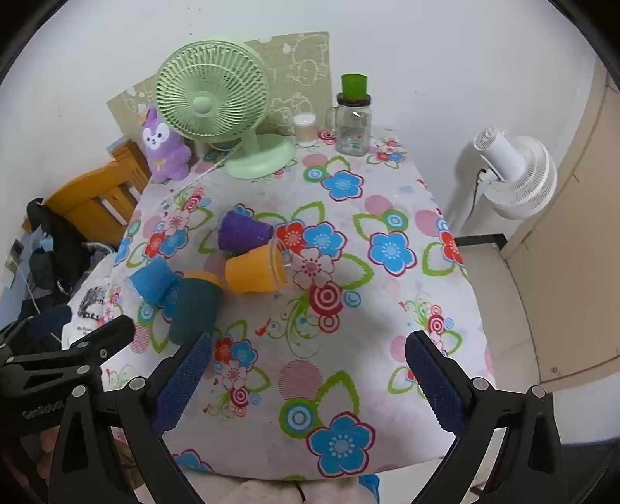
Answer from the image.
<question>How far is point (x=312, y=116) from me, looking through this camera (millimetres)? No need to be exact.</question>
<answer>About 494mm.</answer>
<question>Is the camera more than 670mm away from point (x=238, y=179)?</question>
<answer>No.</answer>
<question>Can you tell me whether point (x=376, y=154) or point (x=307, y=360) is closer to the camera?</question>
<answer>Point (x=307, y=360).</answer>
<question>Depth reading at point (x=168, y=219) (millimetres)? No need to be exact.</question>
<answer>About 470mm.</answer>
